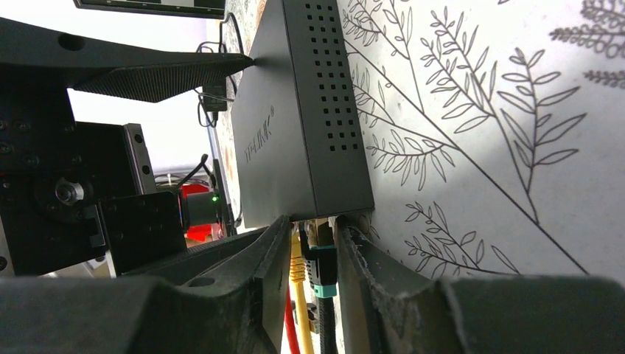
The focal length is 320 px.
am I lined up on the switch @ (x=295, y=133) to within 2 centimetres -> no
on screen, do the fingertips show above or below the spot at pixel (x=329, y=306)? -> above
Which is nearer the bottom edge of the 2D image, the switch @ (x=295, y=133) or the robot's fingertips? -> the robot's fingertips
